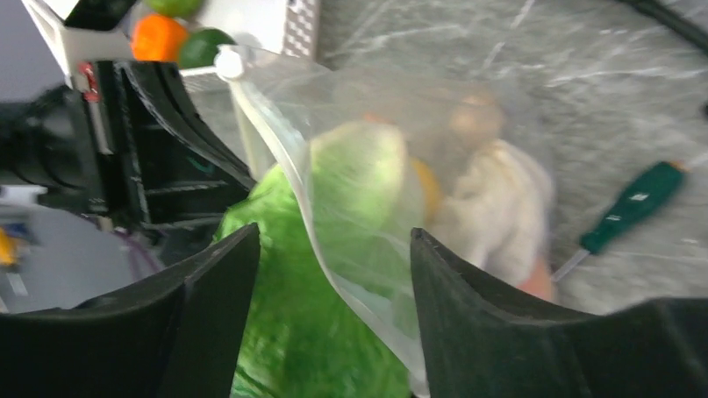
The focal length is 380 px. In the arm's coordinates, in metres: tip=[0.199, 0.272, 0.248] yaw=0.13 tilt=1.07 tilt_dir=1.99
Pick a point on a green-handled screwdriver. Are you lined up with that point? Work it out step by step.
Green-handled screwdriver: at (654, 187)
Going straight down, the gripper lands at: (457, 234)
Error right in the image ≈ 0.147 m
Error up in the image ≈ 0.034 m
Image right, in the arm's axes = (cos(yaw), sin(yaw)) = (cos(0.13), sin(0.13)) = (0.992, 0.130)
Image up, in the arm's axes = (-sin(yaw), cos(yaw)) = (-0.130, 0.992)
Move = error right · image right + error up · image up = 0.147 · (0.992, 0.130) + 0.034 · (-0.130, 0.992) = (0.141, 0.053) m
New position = tip + move = (0.199, 0.272) + (0.141, 0.053) = (0.340, 0.325) m
Distance to move = √(0.141² + 0.053²) = 0.151 m
Lined up (within 0.02 m)? 0.151 ≥ 0.02, so no
